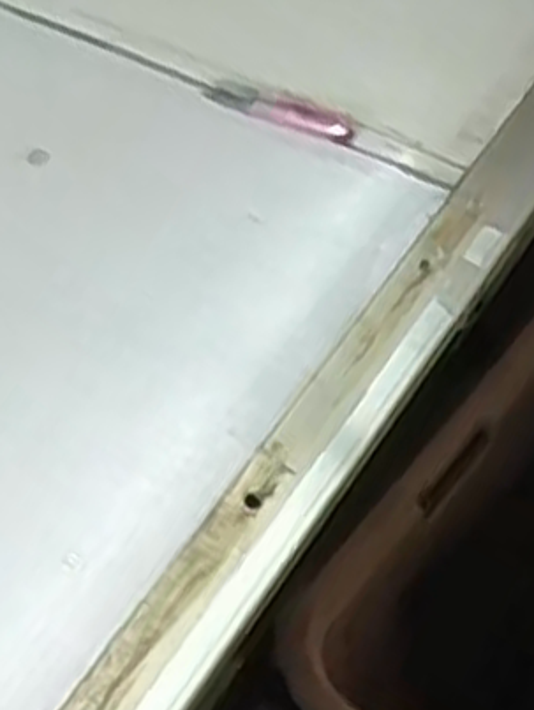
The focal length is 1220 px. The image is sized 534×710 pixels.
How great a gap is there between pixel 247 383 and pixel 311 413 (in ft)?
0.14

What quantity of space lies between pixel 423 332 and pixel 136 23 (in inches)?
13.06

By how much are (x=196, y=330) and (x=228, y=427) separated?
0.07 m

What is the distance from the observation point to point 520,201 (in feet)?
2.45

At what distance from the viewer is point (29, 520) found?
0.61 m

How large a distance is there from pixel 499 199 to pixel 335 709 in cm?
46.6

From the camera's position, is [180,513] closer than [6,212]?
Yes

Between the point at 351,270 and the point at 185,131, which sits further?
the point at 185,131

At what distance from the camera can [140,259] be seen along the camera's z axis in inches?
28.08

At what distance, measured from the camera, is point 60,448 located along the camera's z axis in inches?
25.19

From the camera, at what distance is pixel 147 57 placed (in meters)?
0.85

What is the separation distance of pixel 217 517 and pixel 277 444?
5.3cm

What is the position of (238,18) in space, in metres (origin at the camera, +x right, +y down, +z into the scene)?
(-0.019, -0.232, 0.850)

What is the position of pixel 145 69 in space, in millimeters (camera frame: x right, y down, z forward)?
(-82, -194, 838)

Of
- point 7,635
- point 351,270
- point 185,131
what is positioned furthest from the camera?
point 185,131

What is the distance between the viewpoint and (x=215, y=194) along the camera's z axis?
0.74m

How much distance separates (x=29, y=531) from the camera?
0.61 meters

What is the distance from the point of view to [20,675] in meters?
0.56

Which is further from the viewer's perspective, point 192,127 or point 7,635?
point 192,127

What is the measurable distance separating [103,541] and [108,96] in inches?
13.21

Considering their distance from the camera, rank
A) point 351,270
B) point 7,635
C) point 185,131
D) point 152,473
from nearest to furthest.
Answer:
point 7,635 < point 152,473 < point 351,270 < point 185,131

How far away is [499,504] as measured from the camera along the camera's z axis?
1264 mm

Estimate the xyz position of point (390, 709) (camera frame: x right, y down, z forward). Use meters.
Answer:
(0.124, 0.358, 1.212)
